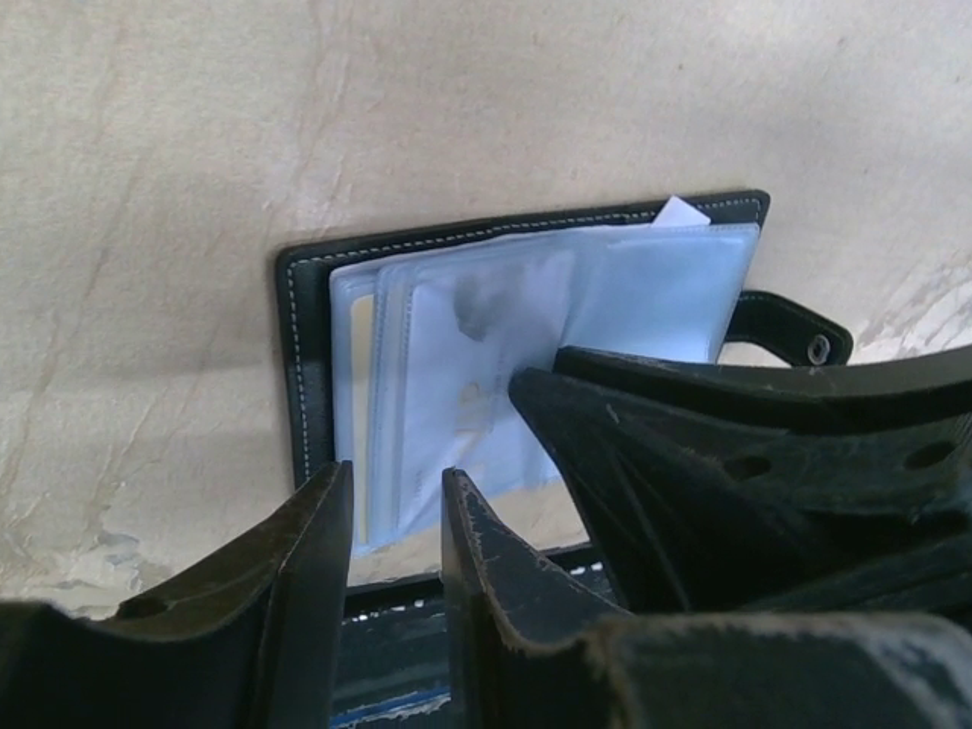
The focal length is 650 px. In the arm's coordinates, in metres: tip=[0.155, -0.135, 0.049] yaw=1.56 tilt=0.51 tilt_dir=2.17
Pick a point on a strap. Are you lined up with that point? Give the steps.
Strap: pixel (776, 325)
Where the gripper would land: (345, 396)
Error right in the picture ≈ 0.164 m
Error up in the picture ≈ -0.010 m (measured parallel to the ground, though from here the point appears above the landing spot)
Picture right, in the arm's axes = (cos(yaw), sin(yaw)) = (cos(1.56), sin(1.56)) = (0.011, 1.000)
Picture up, in the arm's axes = (-sin(yaw), cos(yaw)) = (-1.000, 0.011)
Move = error right · picture right + error up · picture up = 0.164 · (0.011, 1.000) + (-0.010) · (-1.000, 0.011) = (0.012, 0.164) m
Target = tip + move = (0.155, -0.135) + (0.012, 0.164) = (0.167, 0.029) m
Distance to move = √(0.012² + 0.164²) = 0.164 m
Lined up (within 0.02 m)? 0.164 ≥ 0.02, so no
